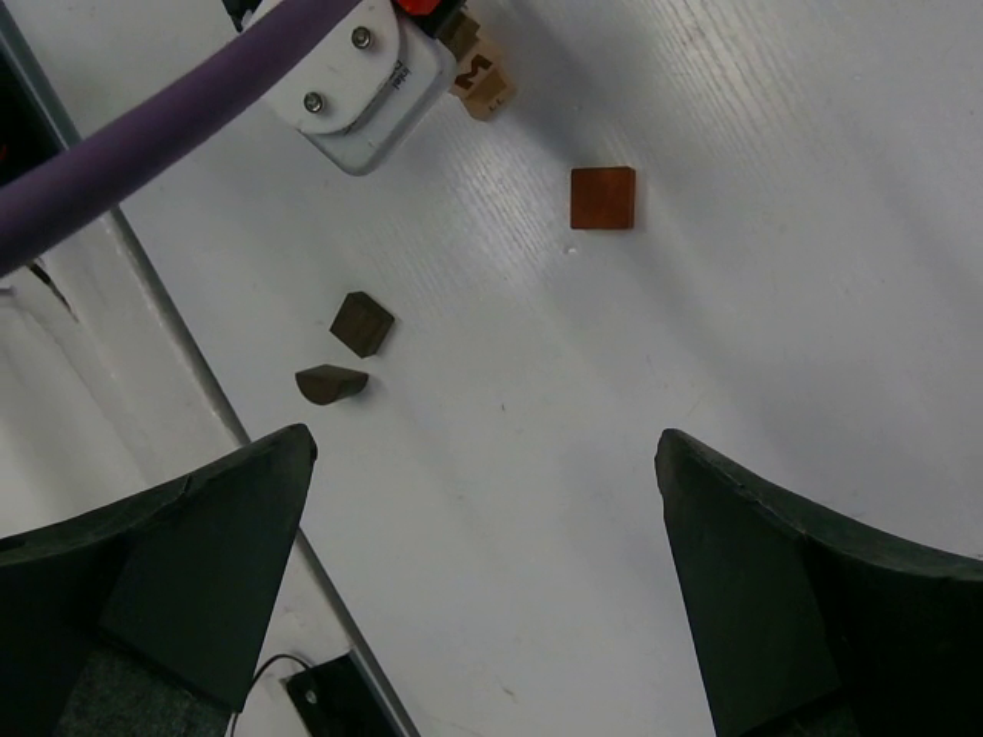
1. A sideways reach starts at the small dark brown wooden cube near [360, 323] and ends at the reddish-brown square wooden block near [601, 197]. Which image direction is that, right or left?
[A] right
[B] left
[A] right
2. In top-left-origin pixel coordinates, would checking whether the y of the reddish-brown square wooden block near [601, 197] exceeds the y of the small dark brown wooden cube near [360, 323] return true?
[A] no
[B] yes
[A] no
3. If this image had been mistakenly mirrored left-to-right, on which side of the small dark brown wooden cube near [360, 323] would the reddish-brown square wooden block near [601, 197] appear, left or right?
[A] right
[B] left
[B] left
